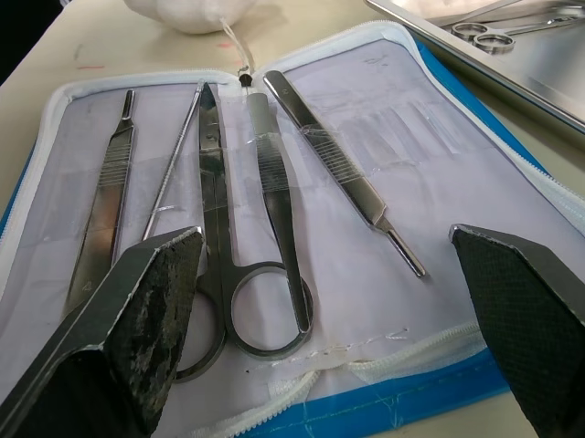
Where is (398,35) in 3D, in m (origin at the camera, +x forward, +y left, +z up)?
(0.190, -0.055, 0.097)

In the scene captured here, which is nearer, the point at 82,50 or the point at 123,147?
the point at 123,147

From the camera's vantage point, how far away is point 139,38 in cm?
23.5

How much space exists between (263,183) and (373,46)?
115 millimetres

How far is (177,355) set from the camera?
7.8 cm

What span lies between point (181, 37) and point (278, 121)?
0.132 metres

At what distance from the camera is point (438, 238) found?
0.104 m

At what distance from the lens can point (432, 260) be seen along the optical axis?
0.098 m

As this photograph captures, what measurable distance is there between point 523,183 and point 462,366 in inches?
2.54

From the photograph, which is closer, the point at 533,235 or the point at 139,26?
the point at 533,235

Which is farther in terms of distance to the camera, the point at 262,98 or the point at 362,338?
the point at 262,98

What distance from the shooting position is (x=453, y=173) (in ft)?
0.392

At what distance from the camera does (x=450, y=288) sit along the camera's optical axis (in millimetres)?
94

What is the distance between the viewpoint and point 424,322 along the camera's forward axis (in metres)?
0.085

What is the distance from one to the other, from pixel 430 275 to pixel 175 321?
0.066m

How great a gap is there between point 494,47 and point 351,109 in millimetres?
96

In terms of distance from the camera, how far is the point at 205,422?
0.075m

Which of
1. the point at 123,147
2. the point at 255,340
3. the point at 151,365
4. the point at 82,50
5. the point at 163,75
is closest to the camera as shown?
the point at 151,365

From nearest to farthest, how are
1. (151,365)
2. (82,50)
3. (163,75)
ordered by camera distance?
1. (151,365)
2. (163,75)
3. (82,50)

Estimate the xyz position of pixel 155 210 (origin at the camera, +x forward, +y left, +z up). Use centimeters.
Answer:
(11.7, 4.5, 0.2)

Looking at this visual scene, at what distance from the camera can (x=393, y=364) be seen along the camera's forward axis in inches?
3.17

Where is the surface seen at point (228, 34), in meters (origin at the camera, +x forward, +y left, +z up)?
(0.219, 0.040, 0.112)
